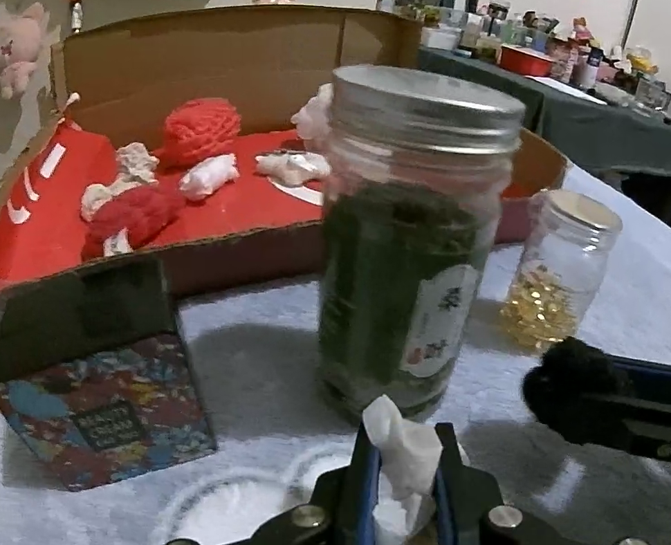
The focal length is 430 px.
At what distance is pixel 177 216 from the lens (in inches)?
11.05

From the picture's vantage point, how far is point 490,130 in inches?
3.86

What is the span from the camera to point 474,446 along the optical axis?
15.5 cm

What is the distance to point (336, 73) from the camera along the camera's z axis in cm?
11.1

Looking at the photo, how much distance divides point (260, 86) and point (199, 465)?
1.216ft

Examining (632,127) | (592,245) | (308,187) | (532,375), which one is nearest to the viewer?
(532,375)

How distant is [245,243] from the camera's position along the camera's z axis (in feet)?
0.654

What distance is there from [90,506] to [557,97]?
1016mm

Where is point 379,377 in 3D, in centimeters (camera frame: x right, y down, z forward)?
(1.5, 3.6, 14.4)

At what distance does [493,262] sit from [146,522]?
0.245 meters

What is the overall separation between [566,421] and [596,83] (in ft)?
4.877

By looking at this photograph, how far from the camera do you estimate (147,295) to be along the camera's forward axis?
0.125 metres

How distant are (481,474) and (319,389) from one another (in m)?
0.099

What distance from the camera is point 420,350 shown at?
0.136m

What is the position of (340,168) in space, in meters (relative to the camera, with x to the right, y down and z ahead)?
(0.001, -0.029, 0.118)

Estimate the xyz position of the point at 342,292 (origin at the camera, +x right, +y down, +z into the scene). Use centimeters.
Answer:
(0.2, 0.6, 13.5)

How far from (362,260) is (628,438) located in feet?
0.327

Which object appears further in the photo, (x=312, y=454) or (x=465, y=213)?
(x=312, y=454)

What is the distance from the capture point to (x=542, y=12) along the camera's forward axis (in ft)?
4.407

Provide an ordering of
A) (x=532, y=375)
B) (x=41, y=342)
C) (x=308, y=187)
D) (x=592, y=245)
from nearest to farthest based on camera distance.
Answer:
(x=41, y=342) → (x=532, y=375) → (x=592, y=245) → (x=308, y=187)

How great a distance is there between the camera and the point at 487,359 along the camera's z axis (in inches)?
7.67

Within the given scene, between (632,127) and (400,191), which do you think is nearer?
(400,191)
